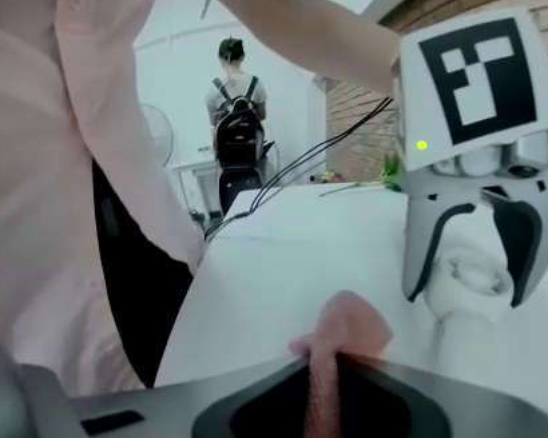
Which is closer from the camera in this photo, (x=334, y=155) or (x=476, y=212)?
(x=476, y=212)

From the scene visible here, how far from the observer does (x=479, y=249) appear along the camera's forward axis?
0.19m

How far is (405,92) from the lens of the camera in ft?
0.24

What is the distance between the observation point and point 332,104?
1668mm

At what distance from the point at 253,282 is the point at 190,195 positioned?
6.522 ft

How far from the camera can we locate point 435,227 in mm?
112

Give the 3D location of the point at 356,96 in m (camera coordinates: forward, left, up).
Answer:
(1.121, -0.468, 0.784)

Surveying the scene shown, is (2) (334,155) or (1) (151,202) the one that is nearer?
(1) (151,202)

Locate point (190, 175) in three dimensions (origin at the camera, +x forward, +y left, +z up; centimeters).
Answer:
(192.0, 78.2, 41.0)

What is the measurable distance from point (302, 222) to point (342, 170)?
1352 mm

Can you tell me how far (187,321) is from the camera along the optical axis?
168mm

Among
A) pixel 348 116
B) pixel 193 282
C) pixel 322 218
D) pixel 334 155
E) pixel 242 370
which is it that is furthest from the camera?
pixel 334 155

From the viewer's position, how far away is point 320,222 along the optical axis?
323 mm

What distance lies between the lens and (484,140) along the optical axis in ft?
0.20

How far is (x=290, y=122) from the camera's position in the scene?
2035 millimetres

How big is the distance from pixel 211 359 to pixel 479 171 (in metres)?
0.22

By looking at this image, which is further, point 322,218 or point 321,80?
point 321,80

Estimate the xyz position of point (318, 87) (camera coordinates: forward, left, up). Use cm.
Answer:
(187.5, -38.5, 134.1)

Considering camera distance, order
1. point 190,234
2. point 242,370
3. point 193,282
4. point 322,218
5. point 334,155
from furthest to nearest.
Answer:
point 334,155 → point 322,218 → point 190,234 → point 193,282 → point 242,370

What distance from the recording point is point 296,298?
17.5 centimetres

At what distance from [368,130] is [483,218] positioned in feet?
2.90

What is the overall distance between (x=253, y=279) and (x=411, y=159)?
0.18 m

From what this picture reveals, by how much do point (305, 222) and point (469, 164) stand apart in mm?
258
